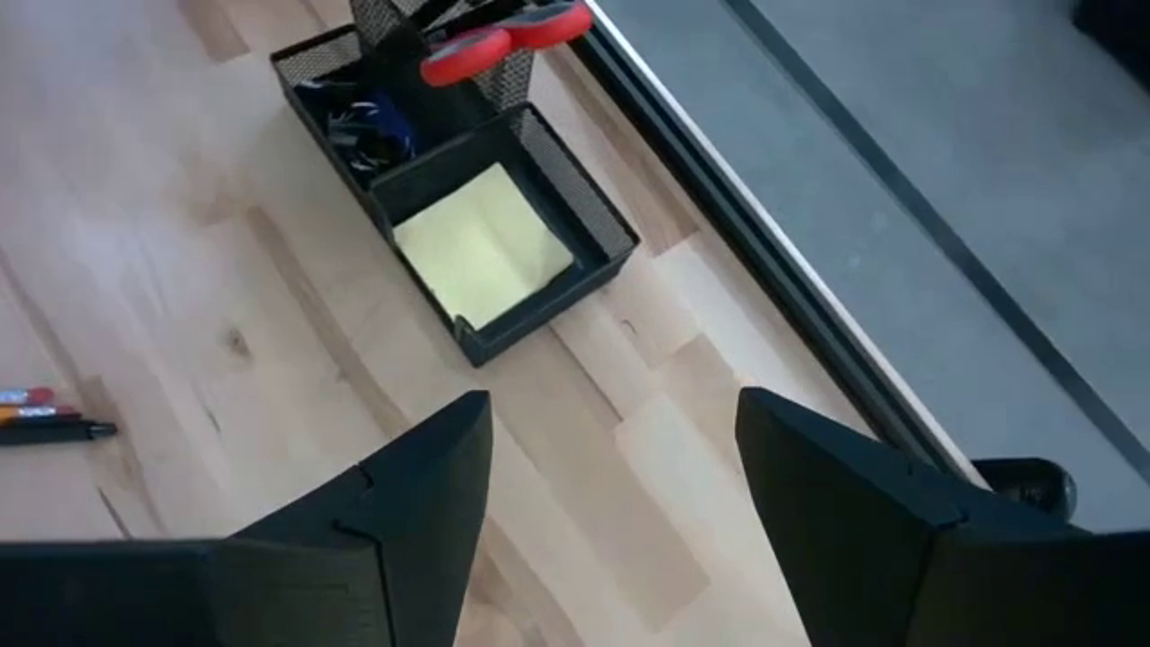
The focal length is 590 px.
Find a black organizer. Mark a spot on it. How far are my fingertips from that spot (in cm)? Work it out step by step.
Where the fingertips would meet: at (632, 423), depth ≈ 10.9 cm
Black organizer: at (477, 123), depth ≈ 35.3 cm
Ahead = object depth − fingertip depth = 35.3 − 10.9 = 24.4 cm
Right of the fingertips ≈ -7.0 cm
Down from the fingertips ≈ -13.9 cm
Distance = √(ahead² + right² + down²) = √(24.4² + (-7.0)² + (-13.9)²) = 28.9 cm
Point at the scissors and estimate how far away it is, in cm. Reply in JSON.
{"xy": [525, 27], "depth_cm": 22.9}
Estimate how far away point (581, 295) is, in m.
0.330
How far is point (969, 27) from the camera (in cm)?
172.7
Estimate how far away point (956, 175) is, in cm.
154.7
